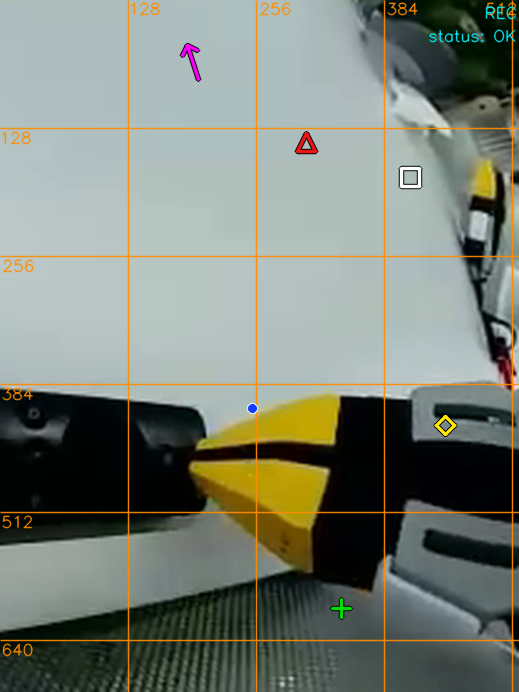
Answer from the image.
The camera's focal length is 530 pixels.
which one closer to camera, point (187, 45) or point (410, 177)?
point (187, 45)

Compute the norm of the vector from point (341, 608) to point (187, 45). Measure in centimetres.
29.1

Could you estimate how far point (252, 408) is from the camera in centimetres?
22.4

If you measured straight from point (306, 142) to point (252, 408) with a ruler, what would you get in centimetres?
18.9

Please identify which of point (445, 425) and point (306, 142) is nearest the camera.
point (445, 425)

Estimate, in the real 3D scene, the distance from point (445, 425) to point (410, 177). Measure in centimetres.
40.6

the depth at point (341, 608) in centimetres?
22.1

